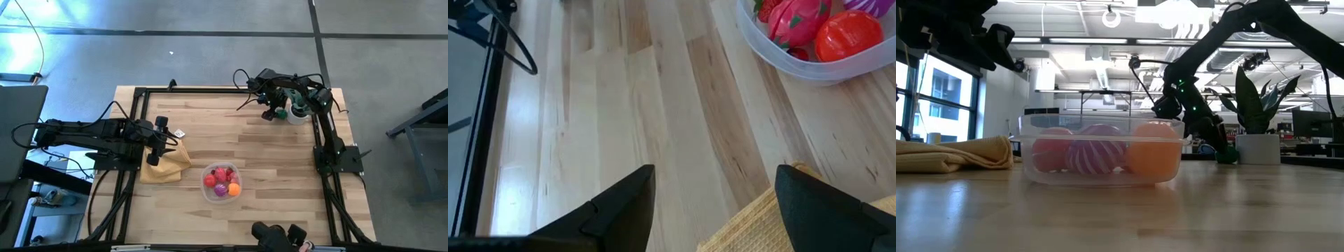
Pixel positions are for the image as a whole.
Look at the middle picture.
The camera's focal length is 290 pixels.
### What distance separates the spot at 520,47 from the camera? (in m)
0.529

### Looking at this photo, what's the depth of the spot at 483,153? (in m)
0.440

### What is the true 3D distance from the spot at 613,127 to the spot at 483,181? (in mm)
210

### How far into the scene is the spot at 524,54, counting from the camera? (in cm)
48.6

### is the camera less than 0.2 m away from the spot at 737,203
no

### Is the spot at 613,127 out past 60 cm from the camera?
no

